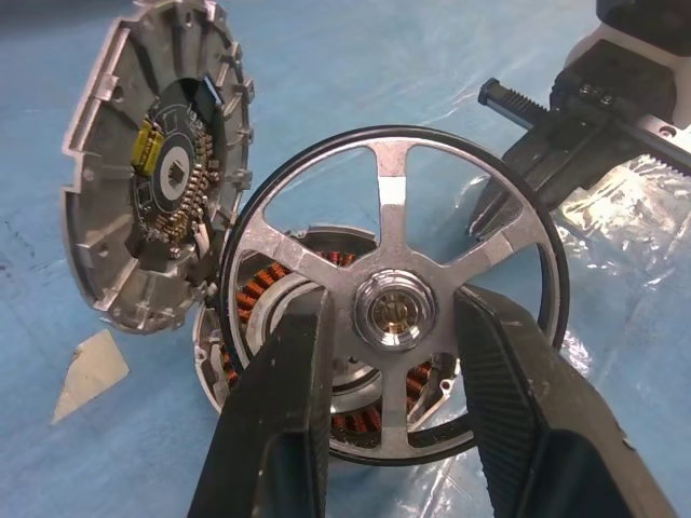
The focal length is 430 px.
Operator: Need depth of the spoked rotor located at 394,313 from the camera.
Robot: 9.5 centimeters
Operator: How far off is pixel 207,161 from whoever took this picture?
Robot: 14.0 centimeters
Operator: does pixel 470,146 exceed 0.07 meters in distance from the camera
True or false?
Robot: true
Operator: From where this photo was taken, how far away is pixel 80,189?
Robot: 8.1 centimeters
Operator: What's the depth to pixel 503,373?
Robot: 6.8 centimeters
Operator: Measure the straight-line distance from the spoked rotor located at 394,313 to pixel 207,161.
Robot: 8.5 centimeters
